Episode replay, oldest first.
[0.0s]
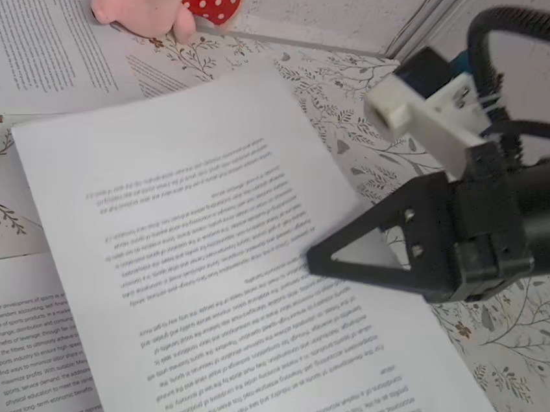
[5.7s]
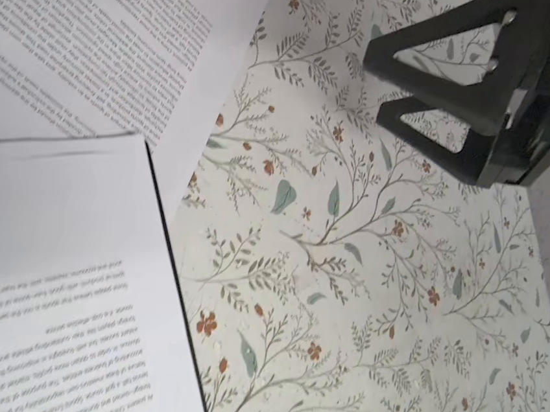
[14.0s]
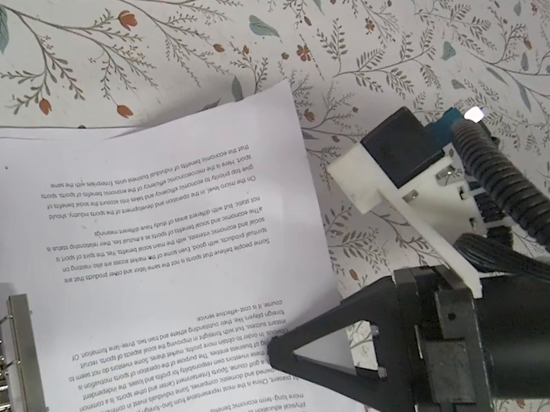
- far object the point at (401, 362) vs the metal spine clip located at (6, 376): point at (401, 362)
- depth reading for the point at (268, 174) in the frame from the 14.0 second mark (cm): 35.0
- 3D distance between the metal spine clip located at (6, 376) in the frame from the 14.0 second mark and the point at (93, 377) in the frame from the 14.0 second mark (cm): 4.9
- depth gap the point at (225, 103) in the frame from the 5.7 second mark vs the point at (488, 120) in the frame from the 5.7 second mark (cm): 8.5
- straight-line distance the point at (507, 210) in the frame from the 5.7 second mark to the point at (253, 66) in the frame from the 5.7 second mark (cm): 41.2
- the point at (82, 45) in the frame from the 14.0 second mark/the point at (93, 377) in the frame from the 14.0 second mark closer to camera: point at (93, 377) in the frame from the 14.0 second mark
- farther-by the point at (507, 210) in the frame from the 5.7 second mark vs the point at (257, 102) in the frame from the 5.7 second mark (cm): 27.8
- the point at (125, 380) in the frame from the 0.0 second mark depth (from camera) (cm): 23.5
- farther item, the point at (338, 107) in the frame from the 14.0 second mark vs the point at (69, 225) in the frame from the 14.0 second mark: point at (338, 107) in the frame from the 14.0 second mark
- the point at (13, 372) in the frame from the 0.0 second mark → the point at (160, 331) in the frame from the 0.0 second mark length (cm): 10.2
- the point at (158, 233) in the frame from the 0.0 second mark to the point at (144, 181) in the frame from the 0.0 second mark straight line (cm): 4.0
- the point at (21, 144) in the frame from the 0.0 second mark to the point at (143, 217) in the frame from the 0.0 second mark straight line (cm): 9.7
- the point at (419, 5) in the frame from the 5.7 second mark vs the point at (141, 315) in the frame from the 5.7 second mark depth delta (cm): 34.7
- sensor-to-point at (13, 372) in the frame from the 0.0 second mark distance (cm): 24.1
